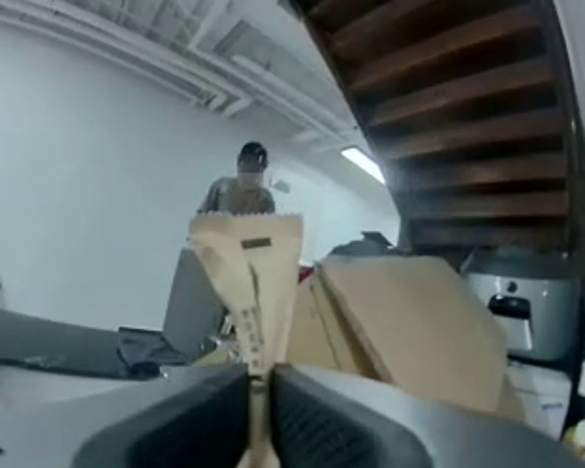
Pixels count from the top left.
<question>What is the depth separation between point column 29, row 232 and point column 424, row 237, the farther of the two?</question>
<answer>76 centimeters</answer>
<question>Find the distance between point column 29, row 232 and the sleeve seen at column 251, row 282.</question>
<answer>238 centimeters</answer>
<question>Please compute the straight-line distance between point column 424, row 237 and point column 373, row 57.</question>
<answer>148 centimeters</answer>
<question>Give me the range from the camera to the sleeve seen at column 251, row 282.</question>
<answer>11 centimeters</answer>
